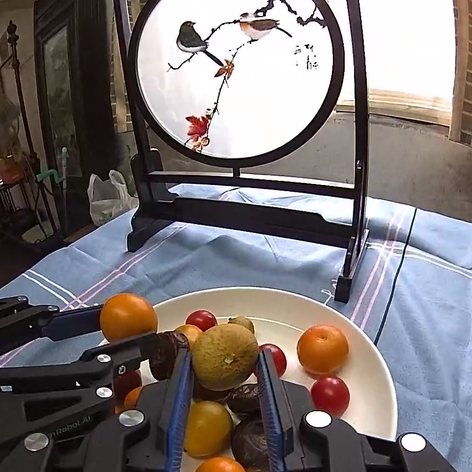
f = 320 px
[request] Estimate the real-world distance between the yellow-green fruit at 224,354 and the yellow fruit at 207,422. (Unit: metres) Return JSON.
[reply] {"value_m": 0.10}
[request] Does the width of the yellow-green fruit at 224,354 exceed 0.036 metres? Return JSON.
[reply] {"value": false}
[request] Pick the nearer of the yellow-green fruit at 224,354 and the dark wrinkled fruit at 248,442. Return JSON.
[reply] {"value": "yellow-green fruit"}
